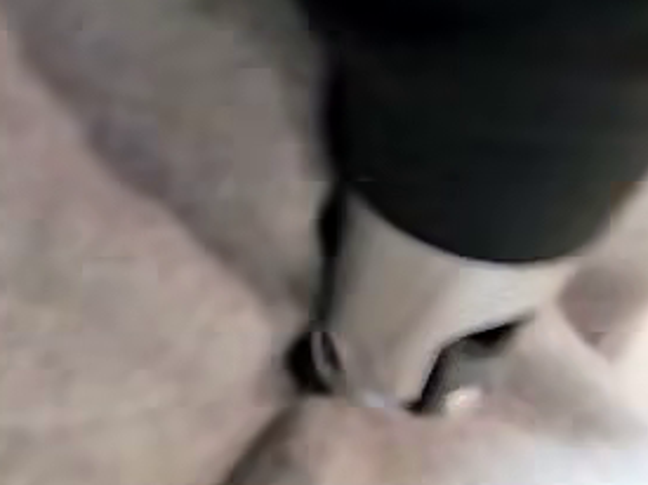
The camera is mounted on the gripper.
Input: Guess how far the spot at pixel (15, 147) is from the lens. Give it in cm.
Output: The camera is 7.4 cm from the spot at pixel (15, 147).
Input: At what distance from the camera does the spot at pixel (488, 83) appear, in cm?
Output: About 7.6 cm.
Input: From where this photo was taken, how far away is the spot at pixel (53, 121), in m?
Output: Approximately 0.075 m.
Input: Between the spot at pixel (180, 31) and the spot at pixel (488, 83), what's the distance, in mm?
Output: I'd say 33 mm.
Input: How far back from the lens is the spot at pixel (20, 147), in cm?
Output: It's 7.4 cm away.
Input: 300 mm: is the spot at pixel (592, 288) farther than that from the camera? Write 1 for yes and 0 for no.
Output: 0
